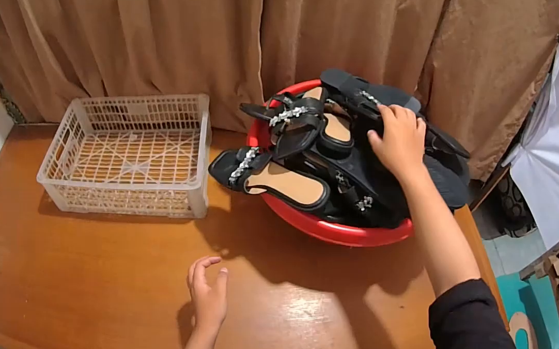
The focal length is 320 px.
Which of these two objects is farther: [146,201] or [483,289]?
[146,201]

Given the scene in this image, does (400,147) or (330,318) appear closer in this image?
(400,147)

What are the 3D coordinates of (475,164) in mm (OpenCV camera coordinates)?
(690, -14, 973)

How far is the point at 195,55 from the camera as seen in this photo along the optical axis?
0.72 m

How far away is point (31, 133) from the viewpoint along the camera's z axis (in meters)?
0.93

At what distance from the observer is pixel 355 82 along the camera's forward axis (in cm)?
72.5

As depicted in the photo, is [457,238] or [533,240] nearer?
[457,238]

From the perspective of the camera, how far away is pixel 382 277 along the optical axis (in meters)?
0.71

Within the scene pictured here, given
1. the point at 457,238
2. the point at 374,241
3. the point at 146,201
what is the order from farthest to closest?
1. the point at 146,201
2. the point at 374,241
3. the point at 457,238

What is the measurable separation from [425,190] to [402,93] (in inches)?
18.11

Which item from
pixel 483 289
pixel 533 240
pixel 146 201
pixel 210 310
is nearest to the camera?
pixel 483 289

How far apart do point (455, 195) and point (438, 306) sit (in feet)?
0.82

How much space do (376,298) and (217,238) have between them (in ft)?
1.32

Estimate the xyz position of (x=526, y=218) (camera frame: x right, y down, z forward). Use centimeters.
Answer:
(134.4, 29.7, 134.7)

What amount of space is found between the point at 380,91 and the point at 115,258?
30.55 inches

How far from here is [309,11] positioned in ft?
2.29

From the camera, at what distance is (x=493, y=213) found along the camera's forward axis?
1.63 m

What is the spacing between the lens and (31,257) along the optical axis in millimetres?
631

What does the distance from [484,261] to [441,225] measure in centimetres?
50.9

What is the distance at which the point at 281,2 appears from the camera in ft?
2.04

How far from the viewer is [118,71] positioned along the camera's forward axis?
755 mm

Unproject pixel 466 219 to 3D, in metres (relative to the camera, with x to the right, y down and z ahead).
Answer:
(0.535, 0.146, 0.798)

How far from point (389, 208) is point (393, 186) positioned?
0.128ft
